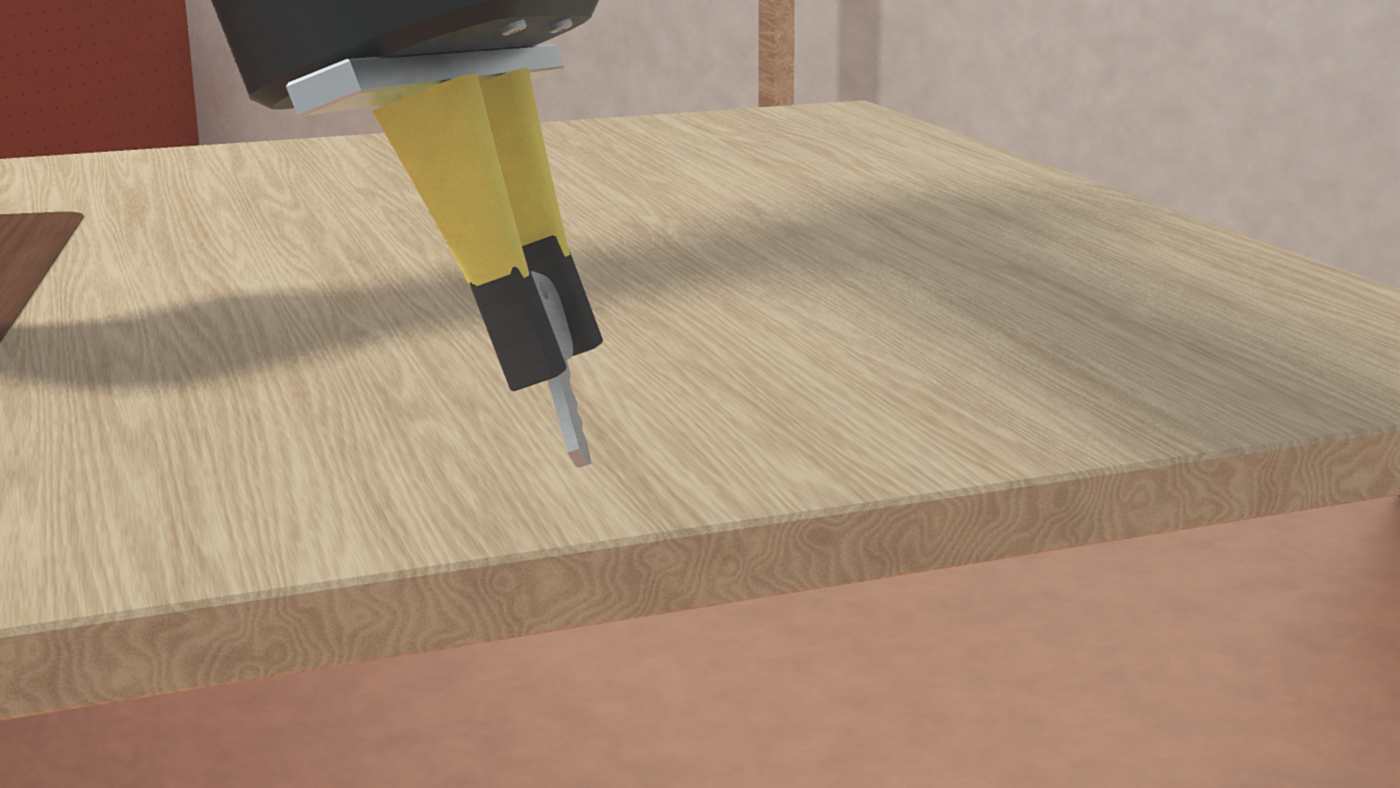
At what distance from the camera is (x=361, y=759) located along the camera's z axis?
204.7 centimetres

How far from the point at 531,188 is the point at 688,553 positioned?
0.755 ft

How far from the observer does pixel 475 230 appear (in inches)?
13.68

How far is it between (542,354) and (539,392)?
36.9 cm

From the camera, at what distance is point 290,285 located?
2.887 feet

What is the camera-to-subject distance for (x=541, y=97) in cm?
447.0

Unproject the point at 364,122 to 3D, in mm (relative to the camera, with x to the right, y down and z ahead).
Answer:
(-898, -727, 4798)

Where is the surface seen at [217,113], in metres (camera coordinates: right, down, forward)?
(-1.367, -0.795, 5.078)

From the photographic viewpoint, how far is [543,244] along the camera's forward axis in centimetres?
37.8

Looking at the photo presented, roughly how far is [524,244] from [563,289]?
0.013m

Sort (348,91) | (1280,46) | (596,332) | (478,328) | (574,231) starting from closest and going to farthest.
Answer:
1. (348,91)
2. (596,332)
3. (478,328)
4. (574,231)
5. (1280,46)

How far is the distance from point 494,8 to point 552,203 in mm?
65

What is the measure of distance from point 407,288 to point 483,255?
53.4 centimetres

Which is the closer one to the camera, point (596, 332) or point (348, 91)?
point (348, 91)

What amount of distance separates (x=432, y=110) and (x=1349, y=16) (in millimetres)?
3405

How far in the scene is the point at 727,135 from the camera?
4.132 feet

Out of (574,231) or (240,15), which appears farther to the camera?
(574,231)

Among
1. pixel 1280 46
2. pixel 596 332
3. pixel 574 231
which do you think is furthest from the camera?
pixel 1280 46

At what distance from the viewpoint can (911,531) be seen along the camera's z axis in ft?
2.005

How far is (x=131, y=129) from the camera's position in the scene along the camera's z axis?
4931 mm

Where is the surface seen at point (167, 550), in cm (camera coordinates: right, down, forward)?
(-16.9, 5.0, 57.0)

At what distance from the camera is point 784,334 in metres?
0.793

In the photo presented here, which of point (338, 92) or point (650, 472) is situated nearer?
point (338, 92)
